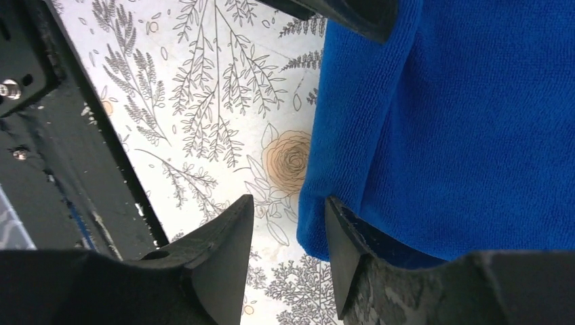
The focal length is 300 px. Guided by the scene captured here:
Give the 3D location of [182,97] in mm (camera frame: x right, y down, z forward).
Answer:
(-68, -44, 186)

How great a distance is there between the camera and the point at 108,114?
20.3 cm

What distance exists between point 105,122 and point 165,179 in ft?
0.198

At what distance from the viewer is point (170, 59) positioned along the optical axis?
0.182 meters

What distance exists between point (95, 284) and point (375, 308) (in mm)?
51

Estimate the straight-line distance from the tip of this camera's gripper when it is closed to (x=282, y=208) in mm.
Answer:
38

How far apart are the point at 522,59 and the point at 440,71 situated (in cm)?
3.2

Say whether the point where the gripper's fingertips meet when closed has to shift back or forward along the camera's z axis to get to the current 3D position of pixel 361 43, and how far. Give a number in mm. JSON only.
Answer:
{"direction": "back", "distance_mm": 21}

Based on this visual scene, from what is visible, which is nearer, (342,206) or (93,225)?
(342,206)

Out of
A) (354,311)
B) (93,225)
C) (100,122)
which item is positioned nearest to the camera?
(354,311)

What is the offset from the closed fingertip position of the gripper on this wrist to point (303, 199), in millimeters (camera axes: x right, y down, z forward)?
(8, 0, 6)

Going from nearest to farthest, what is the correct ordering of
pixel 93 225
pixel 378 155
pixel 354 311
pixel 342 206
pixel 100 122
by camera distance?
pixel 354 311 → pixel 342 206 → pixel 378 155 → pixel 100 122 → pixel 93 225

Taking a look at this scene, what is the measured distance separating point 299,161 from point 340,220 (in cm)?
7.4

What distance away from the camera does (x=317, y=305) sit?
0.645 ft

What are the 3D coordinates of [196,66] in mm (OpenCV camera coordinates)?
(-57, -61, 179)

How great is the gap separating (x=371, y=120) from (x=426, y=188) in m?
0.049

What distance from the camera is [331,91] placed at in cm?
13.9

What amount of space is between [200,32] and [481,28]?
146mm

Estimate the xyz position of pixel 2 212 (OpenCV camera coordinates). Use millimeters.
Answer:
(-247, 40, 250)

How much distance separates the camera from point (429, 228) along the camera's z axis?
0.152 m

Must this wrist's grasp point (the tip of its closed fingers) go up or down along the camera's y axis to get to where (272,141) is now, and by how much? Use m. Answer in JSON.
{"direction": "up", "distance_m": 0.032}

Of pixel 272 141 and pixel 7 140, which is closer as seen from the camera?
pixel 272 141

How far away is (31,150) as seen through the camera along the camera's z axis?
0.734 ft

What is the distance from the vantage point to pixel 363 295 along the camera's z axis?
70 mm

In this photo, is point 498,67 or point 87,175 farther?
point 87,175

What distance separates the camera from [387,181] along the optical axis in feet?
0.499

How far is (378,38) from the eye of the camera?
0.117 metres
